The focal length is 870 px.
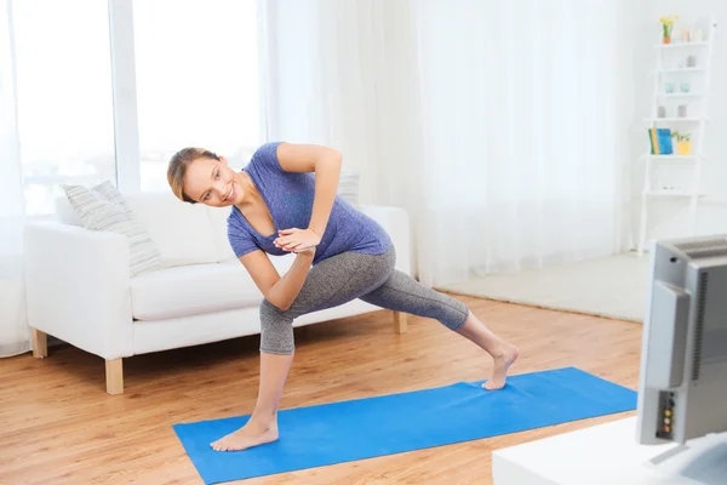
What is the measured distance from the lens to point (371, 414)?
2.88 m

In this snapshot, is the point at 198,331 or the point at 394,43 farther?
the point at 394,43

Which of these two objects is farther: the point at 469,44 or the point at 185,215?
the point at 469,44

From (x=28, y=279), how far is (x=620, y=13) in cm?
462

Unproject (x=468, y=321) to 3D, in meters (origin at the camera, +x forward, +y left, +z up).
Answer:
(2.97, -0.36, -0.27)

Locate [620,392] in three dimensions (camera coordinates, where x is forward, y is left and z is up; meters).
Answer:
(3.05, -0.90, -0.52)

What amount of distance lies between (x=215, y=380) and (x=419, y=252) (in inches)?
83.0

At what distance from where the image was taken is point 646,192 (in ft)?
21.3

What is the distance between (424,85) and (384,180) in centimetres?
63

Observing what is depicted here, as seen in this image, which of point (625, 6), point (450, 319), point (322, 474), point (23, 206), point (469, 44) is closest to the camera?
point (322, 474)

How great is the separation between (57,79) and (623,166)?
4.32 m

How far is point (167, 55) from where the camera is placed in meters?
4.42

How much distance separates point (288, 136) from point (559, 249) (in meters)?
2.29

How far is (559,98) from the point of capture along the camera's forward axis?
6043 millimetres

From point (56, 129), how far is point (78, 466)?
6.66 ft

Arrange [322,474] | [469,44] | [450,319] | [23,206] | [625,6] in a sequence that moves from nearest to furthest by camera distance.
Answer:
[322,474]
[450,319]
[23,206]
[469,44]
[625,6]

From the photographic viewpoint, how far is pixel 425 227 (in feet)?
17.1

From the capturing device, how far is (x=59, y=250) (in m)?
3.45

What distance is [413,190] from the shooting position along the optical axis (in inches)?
204

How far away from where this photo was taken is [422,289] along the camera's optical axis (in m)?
2.90

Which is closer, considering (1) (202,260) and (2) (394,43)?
(1) (202,260)

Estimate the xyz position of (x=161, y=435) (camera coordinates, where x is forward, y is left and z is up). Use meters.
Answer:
(2.73, 0.63, -0.60)

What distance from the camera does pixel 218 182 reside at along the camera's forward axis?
2387mm
